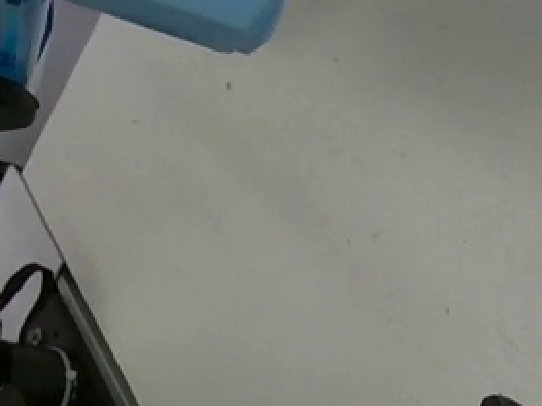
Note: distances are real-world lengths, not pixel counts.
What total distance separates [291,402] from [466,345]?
0.12 metres

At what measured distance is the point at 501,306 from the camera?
36.3 centimetres

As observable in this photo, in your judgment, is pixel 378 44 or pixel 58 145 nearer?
pixel 378 44

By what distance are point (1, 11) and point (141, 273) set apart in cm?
48.1

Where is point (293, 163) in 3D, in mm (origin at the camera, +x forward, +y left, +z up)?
(507, -14, 23)

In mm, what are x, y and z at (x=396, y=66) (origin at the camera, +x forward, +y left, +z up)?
(466, -71, 75)

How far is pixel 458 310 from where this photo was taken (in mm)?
380

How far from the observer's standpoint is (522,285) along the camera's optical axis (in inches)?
14.12

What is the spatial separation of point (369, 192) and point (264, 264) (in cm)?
8.8

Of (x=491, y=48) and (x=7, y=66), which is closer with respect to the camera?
(x=7, y=66)

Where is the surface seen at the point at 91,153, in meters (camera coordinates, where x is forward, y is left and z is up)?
(0.725, 0.157, 0.042)

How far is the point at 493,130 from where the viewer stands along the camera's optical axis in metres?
0.40

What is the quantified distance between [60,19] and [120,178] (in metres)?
0.23

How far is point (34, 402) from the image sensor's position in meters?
0.58

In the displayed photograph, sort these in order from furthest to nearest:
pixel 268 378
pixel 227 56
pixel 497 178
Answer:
pixel 227 56 > pixel 268 378 > pixel 497 178

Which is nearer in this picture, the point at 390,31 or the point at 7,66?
the point at 7,66

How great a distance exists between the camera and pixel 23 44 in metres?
0.15

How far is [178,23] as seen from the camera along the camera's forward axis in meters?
0.13

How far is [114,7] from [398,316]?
11.96 inches

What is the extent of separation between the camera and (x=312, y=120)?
50.7 centimetres

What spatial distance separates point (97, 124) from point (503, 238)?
448mm

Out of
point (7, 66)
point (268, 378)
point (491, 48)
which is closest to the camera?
point (7, 66)

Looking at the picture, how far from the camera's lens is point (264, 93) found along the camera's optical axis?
0.55 m
